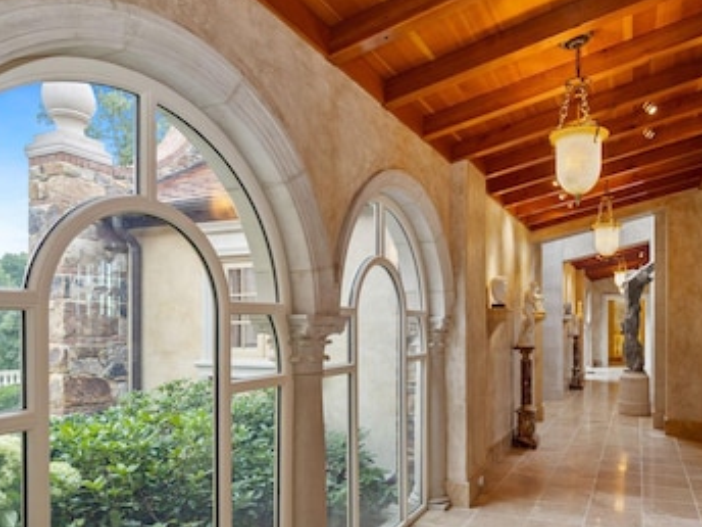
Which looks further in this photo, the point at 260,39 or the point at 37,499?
the point at 260,39

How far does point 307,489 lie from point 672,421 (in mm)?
6015

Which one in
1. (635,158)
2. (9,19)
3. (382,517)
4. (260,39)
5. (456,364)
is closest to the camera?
(9,19)

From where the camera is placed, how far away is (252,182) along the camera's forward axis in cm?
253

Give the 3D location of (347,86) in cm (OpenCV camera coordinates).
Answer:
(2, -99, 312)

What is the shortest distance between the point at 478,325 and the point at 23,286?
12.2ft

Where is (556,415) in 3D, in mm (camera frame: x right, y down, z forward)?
(3577, 2645, 8115)

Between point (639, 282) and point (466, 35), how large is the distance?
7610 mm

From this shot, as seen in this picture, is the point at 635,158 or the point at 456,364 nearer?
the point at 456,364

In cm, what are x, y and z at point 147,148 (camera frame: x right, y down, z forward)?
(-74, -41, 213)

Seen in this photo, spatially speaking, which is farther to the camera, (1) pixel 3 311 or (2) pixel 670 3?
(2) pixel 670 3

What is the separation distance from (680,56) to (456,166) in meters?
1.86

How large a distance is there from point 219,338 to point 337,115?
1431mm

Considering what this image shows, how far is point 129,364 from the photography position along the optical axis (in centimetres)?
205

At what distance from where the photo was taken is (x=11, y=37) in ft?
5.18

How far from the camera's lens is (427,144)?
13.5 ft

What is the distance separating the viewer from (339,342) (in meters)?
3.21

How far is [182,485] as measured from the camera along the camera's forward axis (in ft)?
7.10

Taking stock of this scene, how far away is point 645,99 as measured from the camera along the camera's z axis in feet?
12.6

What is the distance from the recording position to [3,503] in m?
1.60

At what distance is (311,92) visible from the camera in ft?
9.12

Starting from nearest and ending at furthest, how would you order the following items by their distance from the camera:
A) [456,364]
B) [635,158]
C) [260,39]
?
[260,39]
[456,364]
[635,158]

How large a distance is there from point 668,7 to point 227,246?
113 inches
